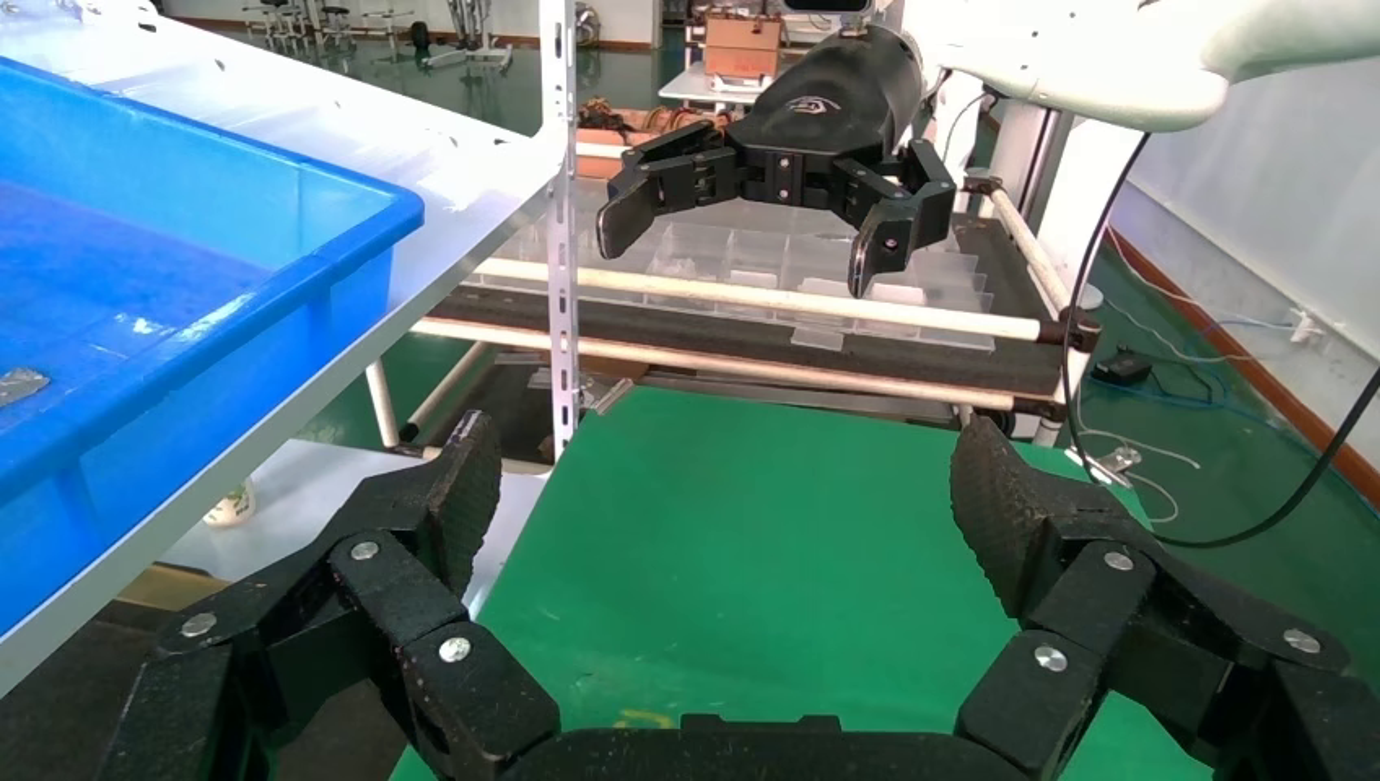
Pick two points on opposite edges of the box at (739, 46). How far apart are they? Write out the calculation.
Actual size ≈ 30.6 cm
Opposite edges: (705, 45), (778, 49)
Size in the image = sqrt((778 - 705)^2 + (49 - 45)^2) = 73 px
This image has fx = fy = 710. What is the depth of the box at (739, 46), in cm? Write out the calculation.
Depth = focal length * actual size / size in the image = 710 * 30.6 / 73 = 297.6 cm
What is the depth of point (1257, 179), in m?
2.489
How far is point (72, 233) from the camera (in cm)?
38.9
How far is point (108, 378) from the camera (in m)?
0.214
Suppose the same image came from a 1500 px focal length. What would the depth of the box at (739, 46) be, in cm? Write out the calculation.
Depth = focal length * actual size / size in the image = 1500 * 30.6 / 73 = 628.8 cm
